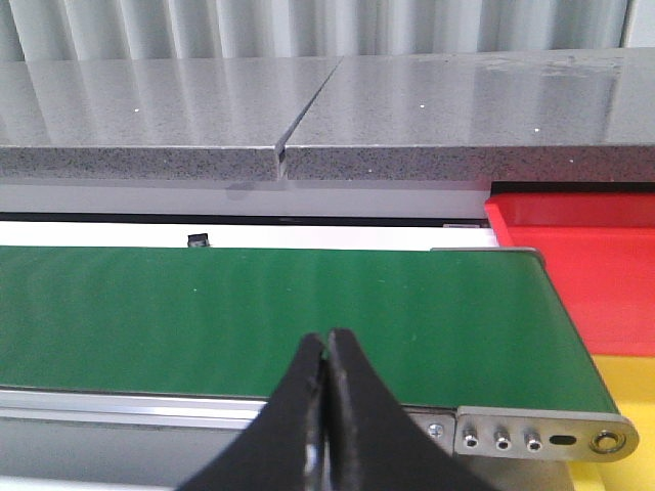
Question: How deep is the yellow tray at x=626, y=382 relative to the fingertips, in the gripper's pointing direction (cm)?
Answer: 17.4

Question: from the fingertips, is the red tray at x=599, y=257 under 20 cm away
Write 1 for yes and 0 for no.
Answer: 0

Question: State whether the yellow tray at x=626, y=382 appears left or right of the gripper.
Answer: right

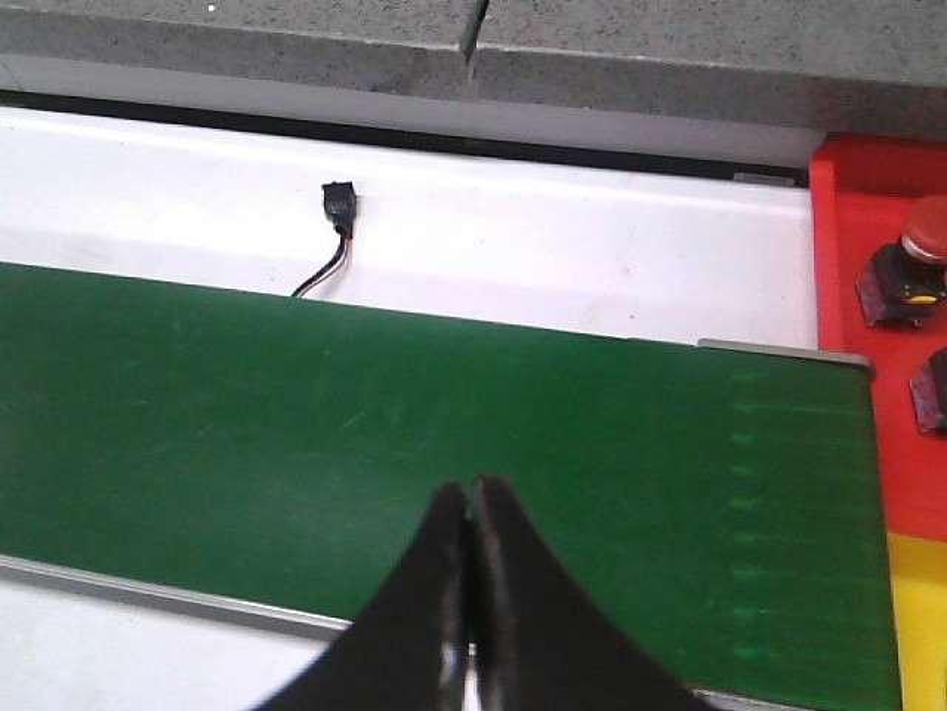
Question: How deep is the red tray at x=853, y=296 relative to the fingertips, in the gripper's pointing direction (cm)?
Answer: 31.1

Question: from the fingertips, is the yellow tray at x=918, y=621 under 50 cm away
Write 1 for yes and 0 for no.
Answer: 1

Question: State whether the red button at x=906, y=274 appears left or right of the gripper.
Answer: right

